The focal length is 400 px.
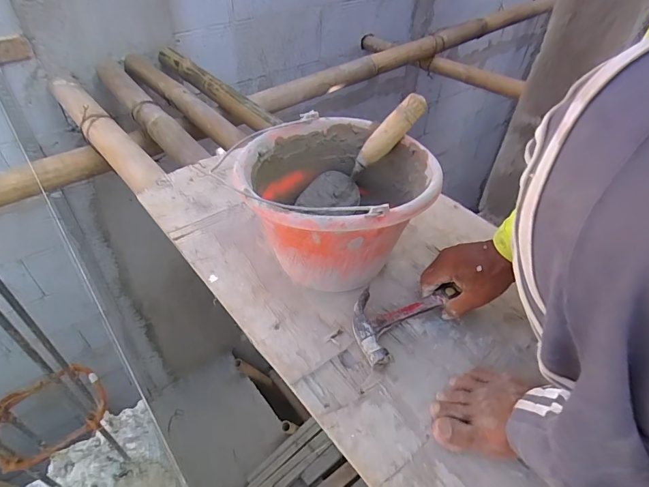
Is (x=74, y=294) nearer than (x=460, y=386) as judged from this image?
No

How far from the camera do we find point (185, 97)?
103.0 centimetres

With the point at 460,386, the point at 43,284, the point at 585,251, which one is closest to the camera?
the point at 585,251

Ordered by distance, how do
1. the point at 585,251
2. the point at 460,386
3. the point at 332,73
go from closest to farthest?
1. the point at 585,251
2. the point at 460,386
3. the point at 332,73

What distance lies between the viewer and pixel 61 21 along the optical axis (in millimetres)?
1120

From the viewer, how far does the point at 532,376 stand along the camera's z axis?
1.614ft

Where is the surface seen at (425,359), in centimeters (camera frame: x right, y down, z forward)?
(12.2, 14.1, 48.4)

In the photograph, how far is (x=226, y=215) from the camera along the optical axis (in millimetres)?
657

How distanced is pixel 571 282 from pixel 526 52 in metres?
2.832

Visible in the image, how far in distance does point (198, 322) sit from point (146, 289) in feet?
1.583

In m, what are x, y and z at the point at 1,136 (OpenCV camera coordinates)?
(-0.984, -0.325, 1.172)

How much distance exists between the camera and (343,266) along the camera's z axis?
492 millimetres

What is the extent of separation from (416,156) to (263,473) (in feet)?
6.590

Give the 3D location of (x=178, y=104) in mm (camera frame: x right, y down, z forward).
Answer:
(-394, -375, 1056)

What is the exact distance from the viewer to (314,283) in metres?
0.527

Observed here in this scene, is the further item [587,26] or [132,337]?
[132,337]

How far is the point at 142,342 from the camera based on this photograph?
1978 millimetres

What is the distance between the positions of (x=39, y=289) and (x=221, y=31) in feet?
3.925

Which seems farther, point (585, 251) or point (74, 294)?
point (74, 294)

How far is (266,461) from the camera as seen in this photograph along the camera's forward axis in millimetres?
2041

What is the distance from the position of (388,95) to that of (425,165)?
5.566 ft

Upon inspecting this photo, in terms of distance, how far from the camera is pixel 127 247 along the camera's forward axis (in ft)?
5.405

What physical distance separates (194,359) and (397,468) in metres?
2.193
